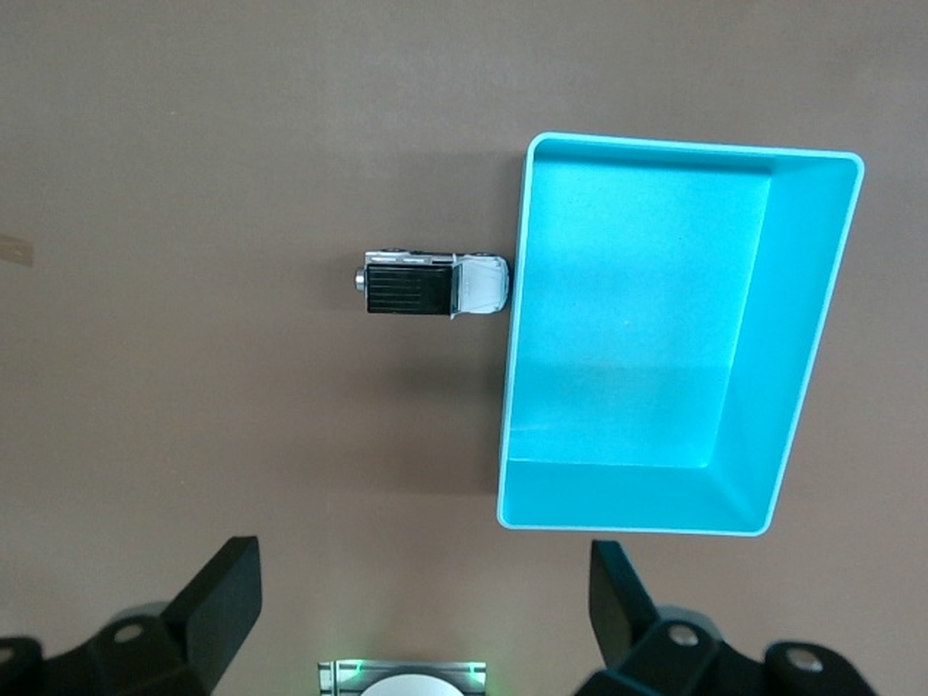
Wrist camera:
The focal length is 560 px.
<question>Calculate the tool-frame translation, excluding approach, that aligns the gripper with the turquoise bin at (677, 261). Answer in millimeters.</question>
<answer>Shift 207 millimeters right and 100 millimeters up.</answer>
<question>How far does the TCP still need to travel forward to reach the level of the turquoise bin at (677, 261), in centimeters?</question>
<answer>About 36.2 centimeters along the axis.</answer>
